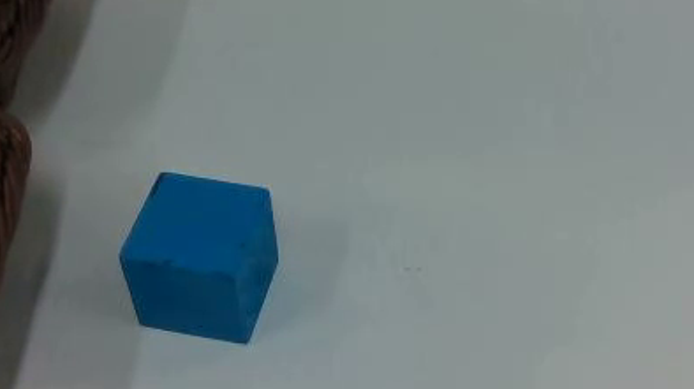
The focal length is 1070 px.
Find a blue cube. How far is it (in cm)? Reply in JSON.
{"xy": [198, 257], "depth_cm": 43.4}
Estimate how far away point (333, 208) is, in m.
0.52
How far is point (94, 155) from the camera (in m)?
0.54
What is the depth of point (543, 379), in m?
0.45
